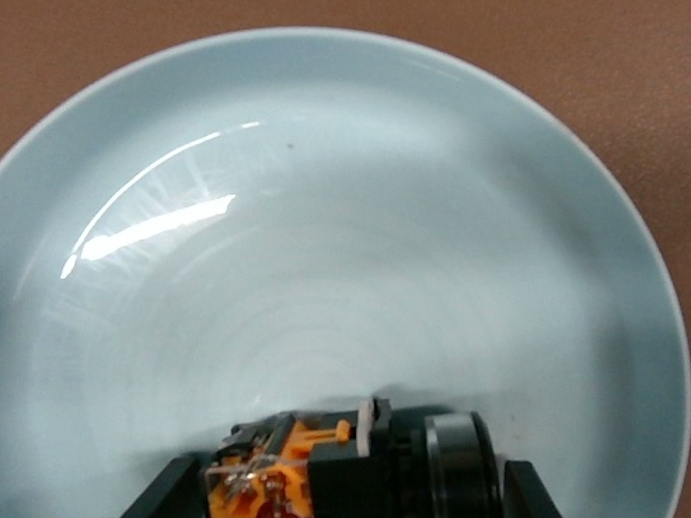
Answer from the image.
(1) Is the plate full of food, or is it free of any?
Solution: The plate has no food on it.
(2) So how far away from us is the orange switch at 355,507 in this picture? Measure in cm. No need to be exact. Format: JSON
Solution: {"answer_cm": 12}
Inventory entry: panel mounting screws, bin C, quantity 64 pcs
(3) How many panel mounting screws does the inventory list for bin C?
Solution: The inventory lists 64 pcs of panel mounting screws in bin C.
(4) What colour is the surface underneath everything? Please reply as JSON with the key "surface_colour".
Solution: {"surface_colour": "brown"}
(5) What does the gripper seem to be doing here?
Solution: Picking up or placing a black and orange part
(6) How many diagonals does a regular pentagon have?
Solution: A regular pentagon has five diagonals.
